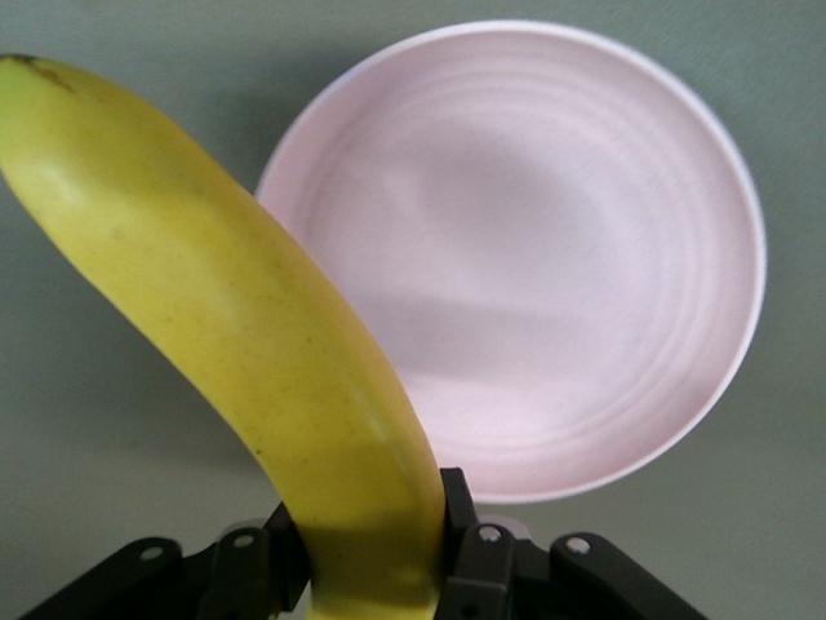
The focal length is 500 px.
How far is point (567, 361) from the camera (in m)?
0.219
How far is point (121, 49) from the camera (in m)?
0.205
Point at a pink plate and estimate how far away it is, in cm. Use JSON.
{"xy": [529, 207], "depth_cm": 19.6}
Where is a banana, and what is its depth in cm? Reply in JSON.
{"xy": [133, 200], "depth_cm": 9.0}
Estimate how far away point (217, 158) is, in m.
0.217
